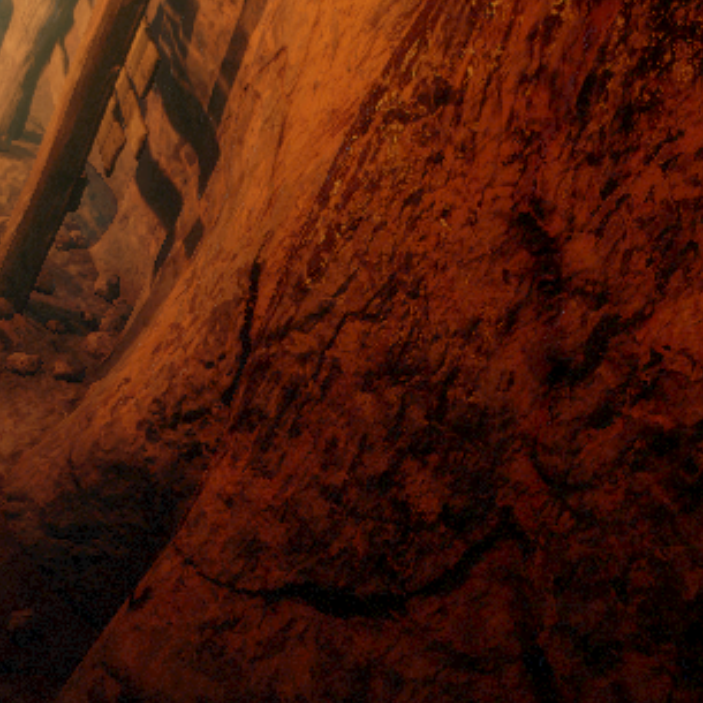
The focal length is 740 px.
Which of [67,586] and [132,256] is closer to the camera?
[67,586]

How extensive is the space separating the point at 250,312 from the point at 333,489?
1.03m

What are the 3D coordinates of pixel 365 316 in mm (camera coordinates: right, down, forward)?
(45, -94, 2365)

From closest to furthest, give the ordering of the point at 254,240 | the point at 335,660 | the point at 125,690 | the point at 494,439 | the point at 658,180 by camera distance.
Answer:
the point at 658,180, the point at 494,439, the point at 335,660, the point at 125,690, the point at 254,240

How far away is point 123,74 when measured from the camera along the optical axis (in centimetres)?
480

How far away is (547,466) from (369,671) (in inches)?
32.6

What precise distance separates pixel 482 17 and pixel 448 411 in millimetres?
1123

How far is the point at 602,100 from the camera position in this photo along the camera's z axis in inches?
70.9

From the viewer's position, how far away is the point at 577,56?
186cm

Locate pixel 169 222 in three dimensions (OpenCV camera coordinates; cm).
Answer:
(-138, -93, 585)

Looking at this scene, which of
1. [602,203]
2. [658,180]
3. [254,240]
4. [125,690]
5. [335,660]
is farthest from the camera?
[254,240]

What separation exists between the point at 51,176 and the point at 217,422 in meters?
2.43

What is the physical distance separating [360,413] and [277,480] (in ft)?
1.32

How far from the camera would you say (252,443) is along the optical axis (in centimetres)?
255

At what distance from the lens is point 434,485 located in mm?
2026

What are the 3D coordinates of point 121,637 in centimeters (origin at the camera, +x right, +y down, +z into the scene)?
(-82, 103, 252)

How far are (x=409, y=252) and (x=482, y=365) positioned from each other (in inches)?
19.5

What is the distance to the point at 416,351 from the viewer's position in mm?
2187

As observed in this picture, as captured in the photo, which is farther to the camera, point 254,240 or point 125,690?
point 254,240

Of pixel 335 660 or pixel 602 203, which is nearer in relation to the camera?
pixel 602 203

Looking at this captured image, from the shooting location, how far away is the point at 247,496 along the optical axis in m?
2.50

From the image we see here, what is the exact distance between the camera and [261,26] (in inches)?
176

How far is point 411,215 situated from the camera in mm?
2346
